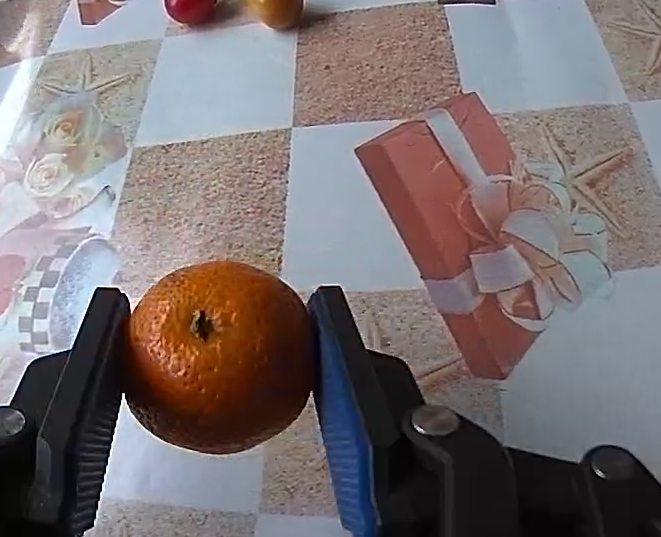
depth excess of the point at column 640, row 186 over the point at column 403, row 490 (centimetres): 11.0
the point at column 306, row 445 compared to the point at column 176, row 115, nearer: point at column 306, row 445
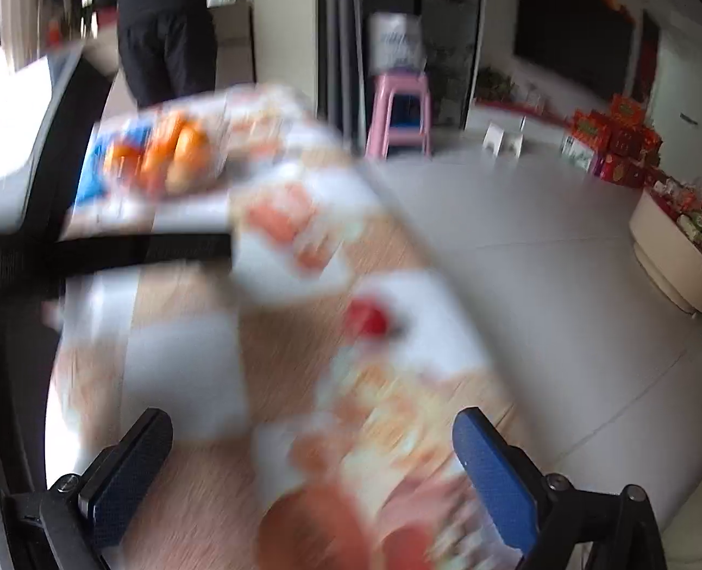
depth excess of the point at column 351, row 39 over the point at column 355, row 215 (centimetres): 99.2
the point at column 473, row 257 compared to the point at column 69, row 403, nearer: point at column 69, row 403
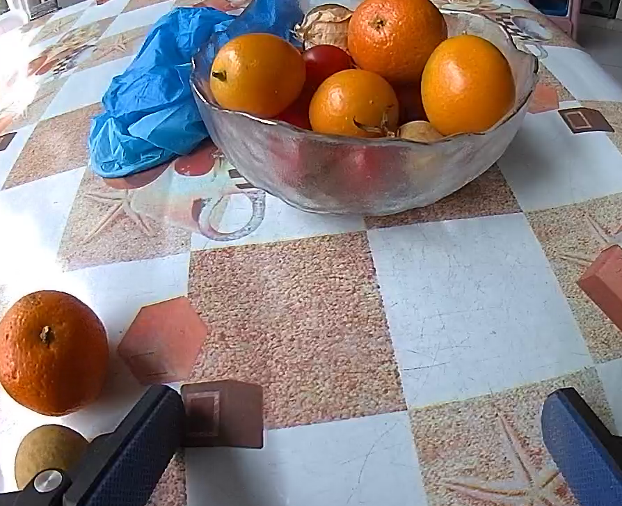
depth excess of the point at column 297, row 24 over the point at column 337, row 225 (centimetres): 2.4
the point at column 360, row 204 compared to the point at column 134, row 137, nearer: point at column 360, row 204
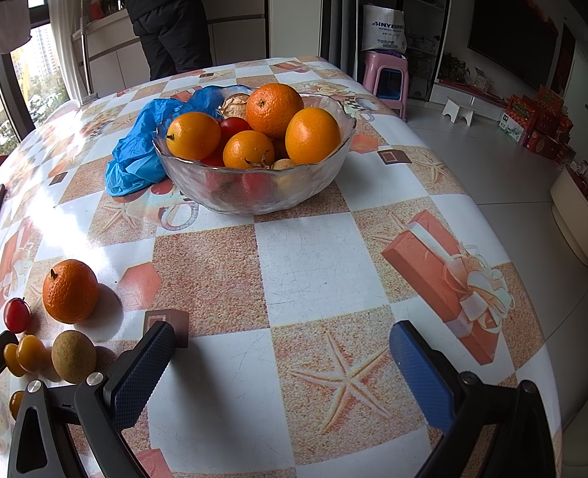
the point at column 118, row 159 compared to the point at column 152, row 445, nearer: point at column 152, row 445
